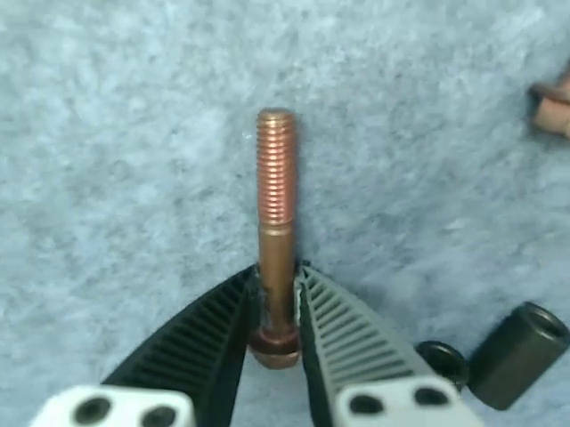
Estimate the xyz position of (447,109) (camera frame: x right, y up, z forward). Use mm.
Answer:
(39, 25, 97)

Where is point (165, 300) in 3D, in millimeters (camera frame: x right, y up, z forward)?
(-39, -28, 130)

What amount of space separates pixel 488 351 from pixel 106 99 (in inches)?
5.45

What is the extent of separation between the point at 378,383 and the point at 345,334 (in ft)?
0.059

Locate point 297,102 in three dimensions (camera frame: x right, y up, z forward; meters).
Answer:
(0.003, 0.027, 0.097)

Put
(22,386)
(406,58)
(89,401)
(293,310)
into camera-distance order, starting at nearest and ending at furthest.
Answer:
(89,401)
(406,58)
(293,310)
(22,386)

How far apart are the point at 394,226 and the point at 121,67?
0.081 meters

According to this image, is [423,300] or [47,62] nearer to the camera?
[47,62]

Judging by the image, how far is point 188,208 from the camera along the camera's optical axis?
0.112m

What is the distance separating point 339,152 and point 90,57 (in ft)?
0.206

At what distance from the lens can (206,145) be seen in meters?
0.103

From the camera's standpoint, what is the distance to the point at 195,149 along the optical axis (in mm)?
103

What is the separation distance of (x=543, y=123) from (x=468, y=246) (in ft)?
0.133

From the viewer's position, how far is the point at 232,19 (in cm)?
8.8

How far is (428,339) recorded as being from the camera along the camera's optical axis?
13.8 cm

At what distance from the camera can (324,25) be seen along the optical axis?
0.290 ft

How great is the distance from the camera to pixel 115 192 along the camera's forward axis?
0.360 feet

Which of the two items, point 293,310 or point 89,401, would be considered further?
point 293,310

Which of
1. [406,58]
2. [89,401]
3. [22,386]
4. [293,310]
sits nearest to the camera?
[89,401]

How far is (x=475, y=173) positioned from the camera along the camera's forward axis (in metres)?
0.106

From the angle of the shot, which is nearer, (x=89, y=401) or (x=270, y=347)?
(x=89, y=401)

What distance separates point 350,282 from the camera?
12.5cm

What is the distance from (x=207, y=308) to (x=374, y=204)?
53 millimetres
